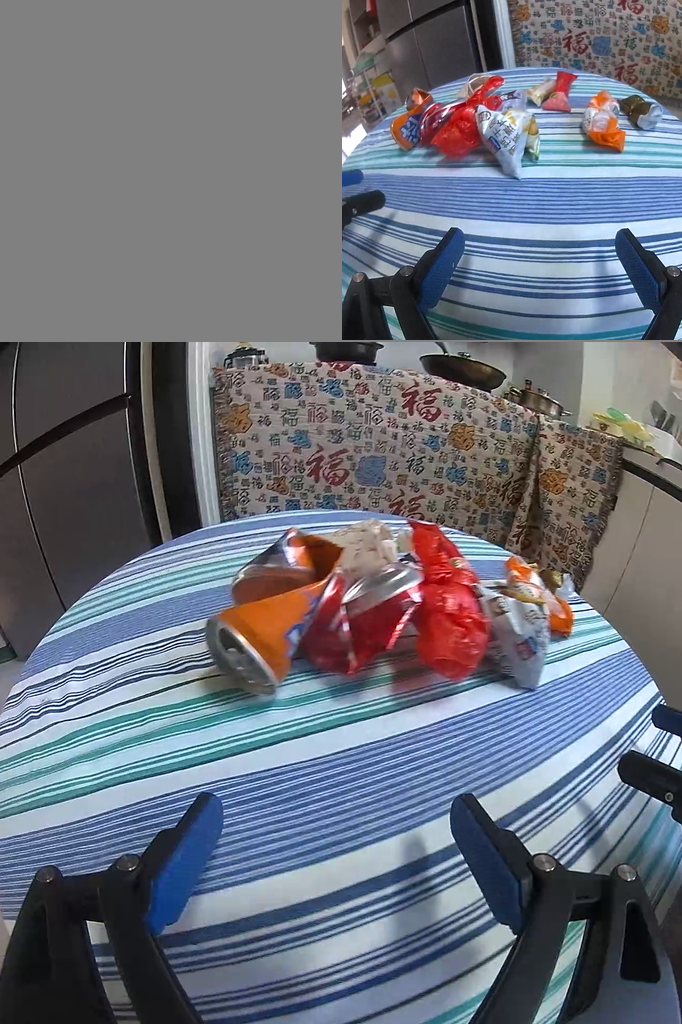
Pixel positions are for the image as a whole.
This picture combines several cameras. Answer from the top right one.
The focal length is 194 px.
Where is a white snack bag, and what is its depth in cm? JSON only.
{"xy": [509, 138], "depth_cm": 17.1}
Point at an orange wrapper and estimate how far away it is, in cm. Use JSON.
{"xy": [603, 122], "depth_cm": 20.2}
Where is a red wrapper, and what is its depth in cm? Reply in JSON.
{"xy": [561, 93], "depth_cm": 27.7}
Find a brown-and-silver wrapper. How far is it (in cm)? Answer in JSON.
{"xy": [643, 111], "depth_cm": 23.3}
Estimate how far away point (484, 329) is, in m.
0.099
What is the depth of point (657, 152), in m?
0.209
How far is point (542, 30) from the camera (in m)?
0.708
